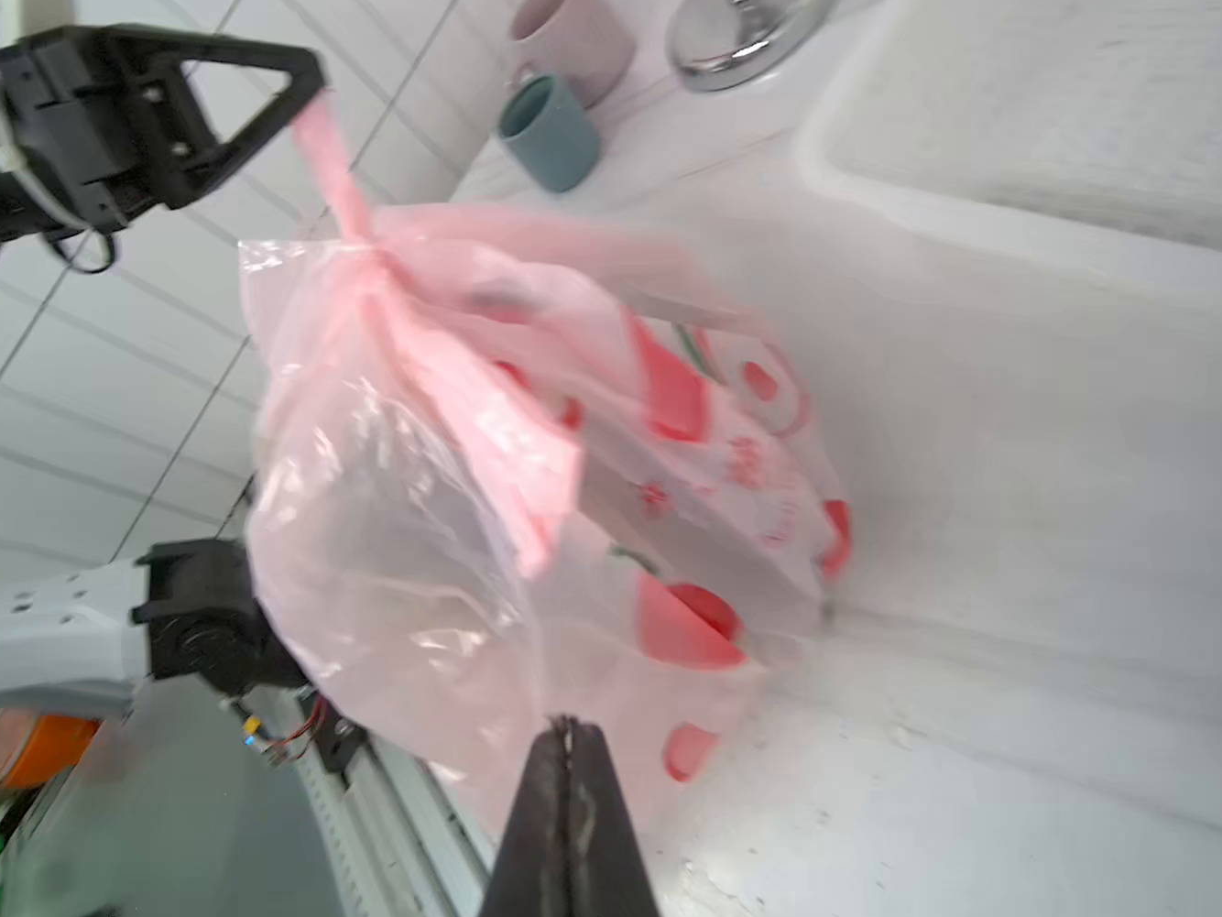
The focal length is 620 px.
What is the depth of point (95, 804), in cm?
65.4
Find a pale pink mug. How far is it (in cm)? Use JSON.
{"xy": [568, 35], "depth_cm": 57.0}
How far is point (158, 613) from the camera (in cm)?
40.5
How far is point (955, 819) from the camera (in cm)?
24.2
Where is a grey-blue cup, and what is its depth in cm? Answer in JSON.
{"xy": [550, 137], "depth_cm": 54.2}
